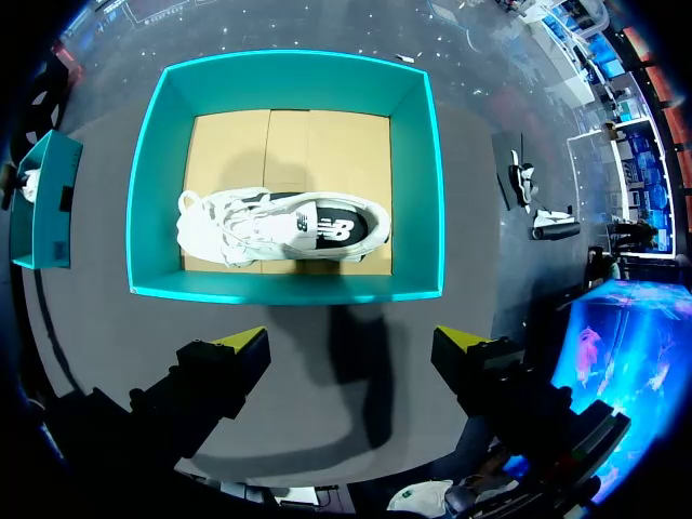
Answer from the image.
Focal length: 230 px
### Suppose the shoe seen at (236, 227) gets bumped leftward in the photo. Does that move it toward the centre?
No

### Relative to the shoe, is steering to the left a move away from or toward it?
Toward

